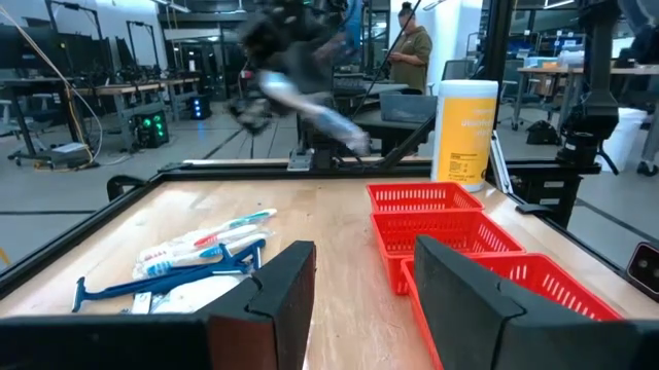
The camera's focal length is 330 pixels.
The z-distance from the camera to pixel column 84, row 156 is 3.512 m.
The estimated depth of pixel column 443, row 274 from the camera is 0.083 m.
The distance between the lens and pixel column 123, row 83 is 3.904 m.
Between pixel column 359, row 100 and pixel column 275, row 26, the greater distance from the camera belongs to pixel column 359, row 100.
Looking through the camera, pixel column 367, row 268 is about 0.418 m away.
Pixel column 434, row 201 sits 0.545 m from the camera.
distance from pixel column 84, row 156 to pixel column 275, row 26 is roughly 4.039 m
